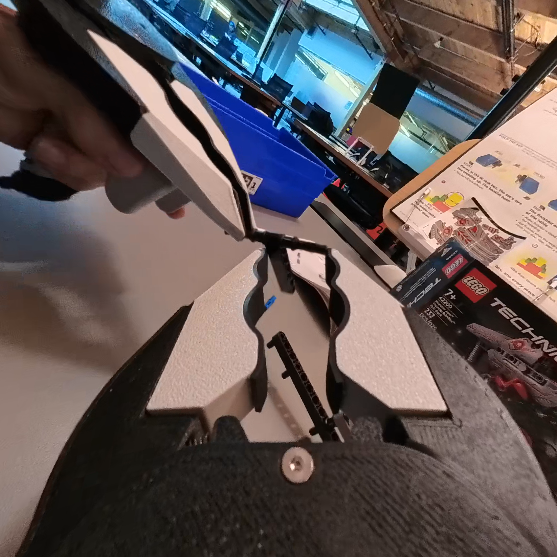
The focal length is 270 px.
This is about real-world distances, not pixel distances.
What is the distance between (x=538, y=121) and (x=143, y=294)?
2.170 ft

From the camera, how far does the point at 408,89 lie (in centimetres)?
164.5

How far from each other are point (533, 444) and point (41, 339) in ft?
1.40

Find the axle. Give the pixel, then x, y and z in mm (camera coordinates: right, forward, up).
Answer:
(288, 240), at (6, 134, 19)

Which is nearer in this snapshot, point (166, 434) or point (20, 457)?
point (166, 434)

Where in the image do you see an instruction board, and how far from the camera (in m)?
(534,190), 0.402 m

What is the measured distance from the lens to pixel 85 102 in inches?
4.91

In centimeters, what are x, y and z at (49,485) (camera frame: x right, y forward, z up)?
(-7.3, 9.4, -6.7)

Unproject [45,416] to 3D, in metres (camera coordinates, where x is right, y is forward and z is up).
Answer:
(-0.101, 0.127, -0.060)

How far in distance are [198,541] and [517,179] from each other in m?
0.58

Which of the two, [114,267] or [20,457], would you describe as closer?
[20,457]

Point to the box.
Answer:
(534, 355)

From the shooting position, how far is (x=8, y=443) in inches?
4.57

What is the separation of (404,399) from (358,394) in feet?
0.04

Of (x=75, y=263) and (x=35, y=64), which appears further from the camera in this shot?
(x=75, y=263)

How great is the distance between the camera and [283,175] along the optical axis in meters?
0.42

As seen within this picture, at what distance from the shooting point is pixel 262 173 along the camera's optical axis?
15.98 inches

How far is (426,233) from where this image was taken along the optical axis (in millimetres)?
429

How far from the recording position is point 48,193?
0.18 meters

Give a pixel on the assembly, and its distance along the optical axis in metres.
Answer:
[300, 379], 0.183 metres

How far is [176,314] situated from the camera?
0.09m
